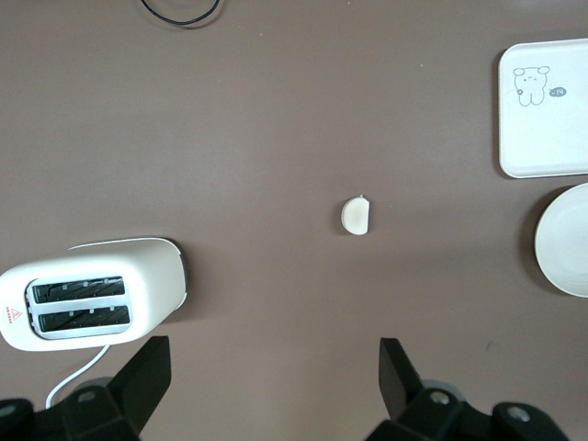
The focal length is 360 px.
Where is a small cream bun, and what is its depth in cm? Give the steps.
Position in the image: (356, 216)
Endpoints: (355, 197), (355, 234)
Size in pixels = 234 − 197 = 37 px
Actual size ≈ 6.2 cm
Distance = focal length × actual size ÷ size in pixels = 360 × 6.2 ÷ 37 = 60.3 cm
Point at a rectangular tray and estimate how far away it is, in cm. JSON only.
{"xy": [547, 110], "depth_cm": 59.8}
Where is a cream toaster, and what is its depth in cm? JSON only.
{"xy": [93, 292], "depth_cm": 51.7}
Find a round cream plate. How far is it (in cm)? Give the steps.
Position in the image: (565, 241)
Endpoints: (560, 194), (560, 289)
Size in pixels = 289 − 194 = 95 px
Actual size ≈ 16.6 cm
Distance = focal length × actual size ÷ size in pixels = 360 × 16.6 ÷ 95 = 62.9 cm
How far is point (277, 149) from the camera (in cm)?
61.4
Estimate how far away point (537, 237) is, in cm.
61.1
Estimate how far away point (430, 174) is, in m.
0.61
